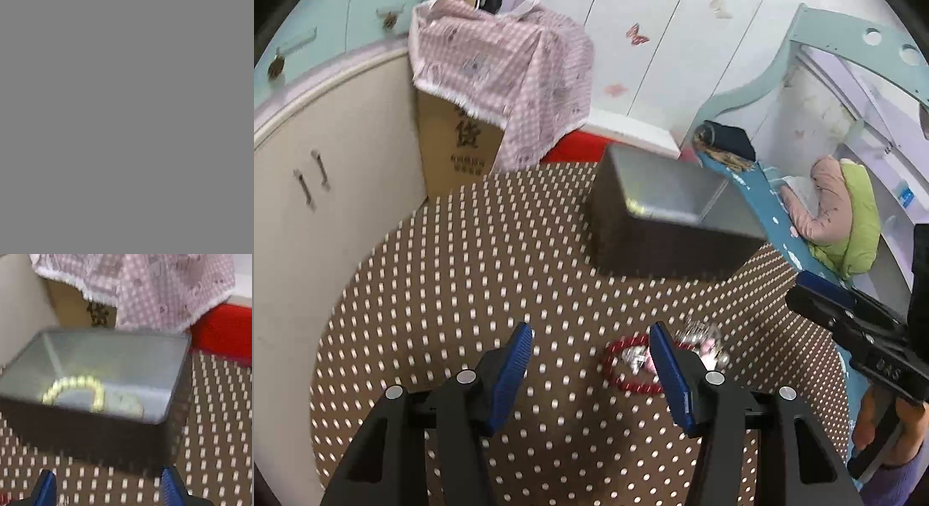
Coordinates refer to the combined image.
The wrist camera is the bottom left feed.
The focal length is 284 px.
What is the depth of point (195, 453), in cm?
21.3
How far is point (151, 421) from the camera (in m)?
0.159
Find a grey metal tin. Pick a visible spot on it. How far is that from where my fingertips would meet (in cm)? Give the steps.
Where the fingertips would meet: pixel (108, 488), depth ≈ 12.9 cm
Grey metal tin: pixel (20, 385), depth ≈ 22.6 cm
Forward = object depth - fingertip depth = 22.6 - 12.9 = 9.7 cm
Right of the fingertips ≈ -7.1 cm
Down from the fingertips ≈ -5.7 cm
Distance = sqrt(forward^2 + right^2 + down^2) = sqrt(9.7^2 + (-7.1)^2 + (-5.7)^2) = 13.3 cm
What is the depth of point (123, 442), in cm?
18.5
